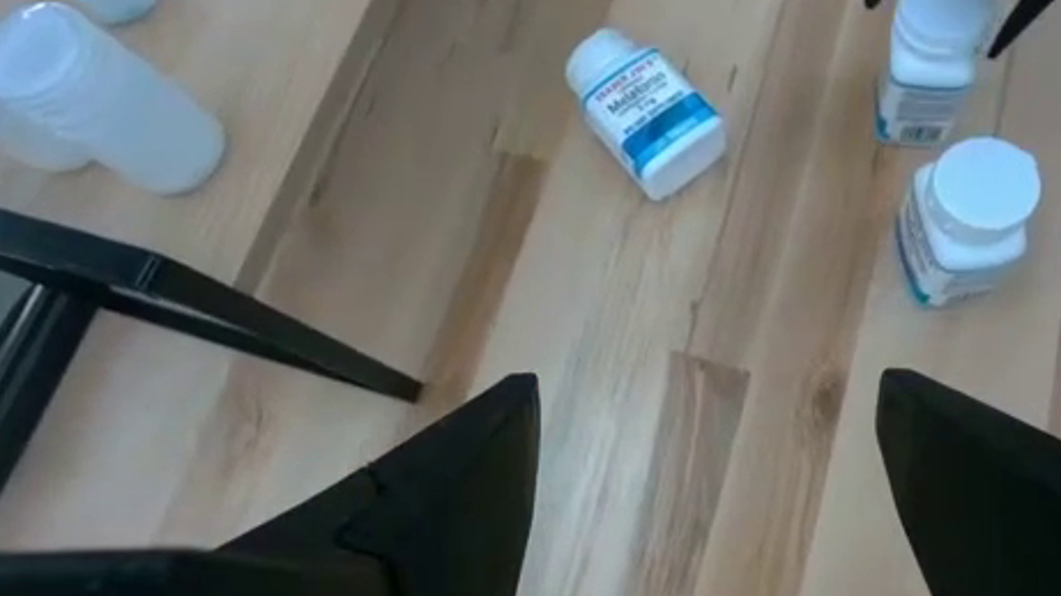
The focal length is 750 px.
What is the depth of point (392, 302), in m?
0.39
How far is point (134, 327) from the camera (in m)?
0.41
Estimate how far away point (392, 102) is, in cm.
43.6
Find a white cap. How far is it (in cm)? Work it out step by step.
Pixel: (947, 1)
Edges: (899, 5), (993, 12)
Apparent size = √((993 - 899)² + (12 - 5)²) = 94 px
True size ≈ 3.9 cm
Depth = focal length × true size / apparent size = 750 × 3.9 / 94 = 31.1 cm
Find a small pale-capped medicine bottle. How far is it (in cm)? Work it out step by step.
Pixel: (650, 118)
Edges: (583, 42), (699, 173)
Apparent size = √((699 - 583)² + (173 - 42)²) = 175 px
True size ≈ 9.0 cm
Depth = focal length × true size / apparent size = 750 × 9.0 / 175 = 38.6 cm
